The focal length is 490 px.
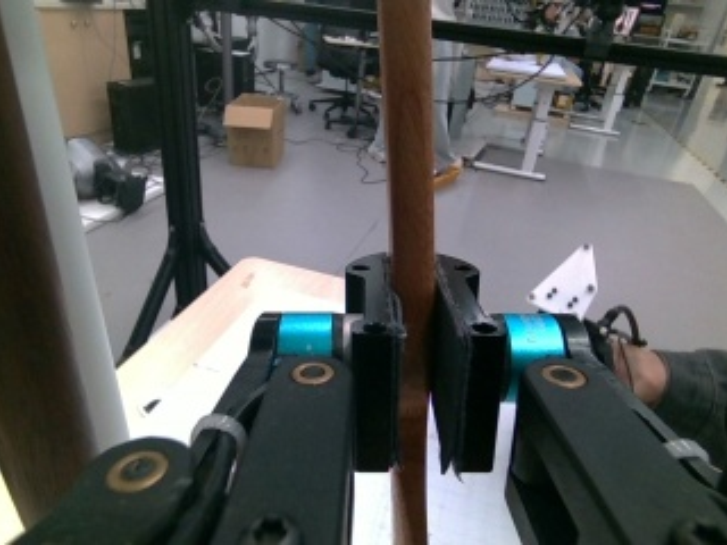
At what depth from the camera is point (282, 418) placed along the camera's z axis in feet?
0.20

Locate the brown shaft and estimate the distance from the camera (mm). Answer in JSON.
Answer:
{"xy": [407, 228], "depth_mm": 88}

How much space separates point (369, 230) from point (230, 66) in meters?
1.99

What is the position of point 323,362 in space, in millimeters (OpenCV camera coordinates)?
(-6, 13, 74)

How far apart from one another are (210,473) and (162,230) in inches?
91.06

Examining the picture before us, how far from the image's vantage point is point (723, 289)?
221.7 centimetres

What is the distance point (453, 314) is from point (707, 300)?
2510 mm

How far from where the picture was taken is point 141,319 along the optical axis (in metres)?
1.41

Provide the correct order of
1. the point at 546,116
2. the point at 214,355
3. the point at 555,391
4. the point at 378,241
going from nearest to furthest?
the point at 555,391 < the point at 214,355 < the point at 378,241 < the point at 546,116

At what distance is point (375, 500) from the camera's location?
45.3 centimetres

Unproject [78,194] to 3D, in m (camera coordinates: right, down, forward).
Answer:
(-1.311, -0.360, 2.243)

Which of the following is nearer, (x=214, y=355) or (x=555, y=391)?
(x=555, y=391)

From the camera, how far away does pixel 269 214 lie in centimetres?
242.5

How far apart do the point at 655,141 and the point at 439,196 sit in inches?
124.50

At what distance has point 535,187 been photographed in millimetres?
3197

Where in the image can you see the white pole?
[64,228]

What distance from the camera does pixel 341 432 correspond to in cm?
6.0

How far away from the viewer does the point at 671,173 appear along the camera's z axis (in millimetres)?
3819
